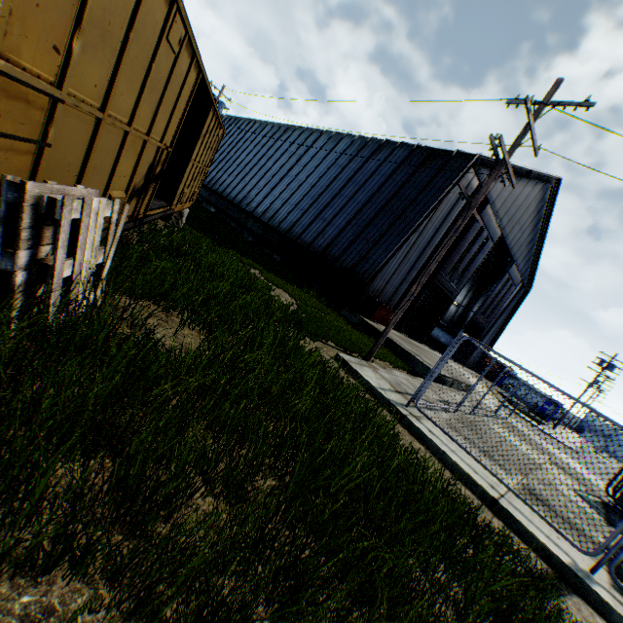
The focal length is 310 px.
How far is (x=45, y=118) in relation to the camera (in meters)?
2.59

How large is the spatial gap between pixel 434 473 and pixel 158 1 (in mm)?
6496

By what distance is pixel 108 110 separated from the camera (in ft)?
11.1

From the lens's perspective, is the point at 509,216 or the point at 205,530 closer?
the point at 205,530

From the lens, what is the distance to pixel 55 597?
57.7 inches

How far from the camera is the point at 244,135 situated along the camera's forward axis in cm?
3572

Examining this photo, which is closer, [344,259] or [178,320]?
[178,320]

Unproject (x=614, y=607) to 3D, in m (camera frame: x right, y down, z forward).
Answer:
(4.13, 4.04, 4.25)

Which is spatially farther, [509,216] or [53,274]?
[509,216]

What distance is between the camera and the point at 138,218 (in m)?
6.36

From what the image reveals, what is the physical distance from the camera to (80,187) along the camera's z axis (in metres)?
3.43

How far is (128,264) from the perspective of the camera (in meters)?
5.05

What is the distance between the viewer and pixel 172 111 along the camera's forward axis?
18.2 ft

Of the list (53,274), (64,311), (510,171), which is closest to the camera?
(53,274)

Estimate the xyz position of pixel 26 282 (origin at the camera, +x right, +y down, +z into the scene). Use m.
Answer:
(-2.44, -0.25, 2.67)

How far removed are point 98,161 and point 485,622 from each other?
6232mm

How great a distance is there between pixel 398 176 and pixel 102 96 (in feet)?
63.3

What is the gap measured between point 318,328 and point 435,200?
1196 cm

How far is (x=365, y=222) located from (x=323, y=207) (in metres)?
4.04

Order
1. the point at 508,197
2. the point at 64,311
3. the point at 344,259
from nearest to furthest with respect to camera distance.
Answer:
the point at 64,311 → the point at 344,259 → the point at 508,197

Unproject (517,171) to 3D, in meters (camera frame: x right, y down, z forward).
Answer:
(14.01, -9.51, 21.20)

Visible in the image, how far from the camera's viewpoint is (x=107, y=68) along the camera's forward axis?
123 inches

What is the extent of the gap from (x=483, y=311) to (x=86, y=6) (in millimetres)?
33401
